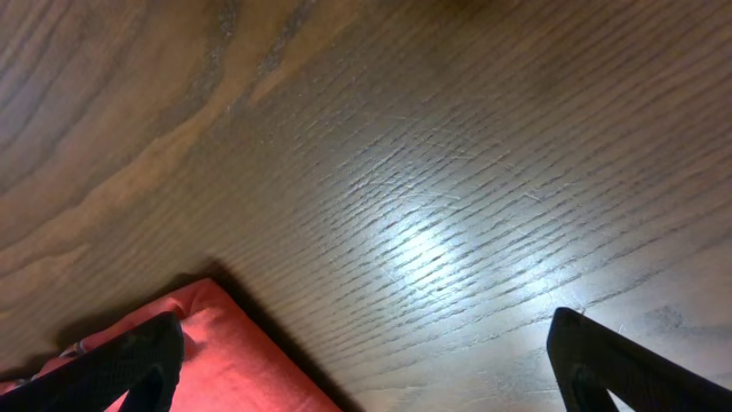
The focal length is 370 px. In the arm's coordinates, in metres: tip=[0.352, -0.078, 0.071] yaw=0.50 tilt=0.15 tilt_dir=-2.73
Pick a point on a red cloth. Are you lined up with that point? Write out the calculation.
Red cloth: pixel (240, 377)
Where the gripper would land: (391, 209)
Error right in the picture ≈ -0.077 m
Error up in the picture ≈ -0.100 m
Picture right, in the arm's axes = (cos(yaw), sin(yaw)) = (cos(0.50), sin(0.50)) = (0.878, 0.479)
Picture up, in the arm's axes = (-sin(yaw), cos(yaw)) = (-0.479, 0.878)
Move = error right × picture right + error up × picture up = -0.077 × (0.878, 0.479) + (-0.100) × (-0.479, 0.878) = (-0.020, -0.125) m
Goal = tip + move = (0.352, -0.078) + (-0.020, -0.125) = (0.332, -0.203) m
Length of the move = √((-0.020)² + (-0.125)²) = 0.127 m
Lined up (within 0.02 m)? 0.127 ≥ 0.02, so no
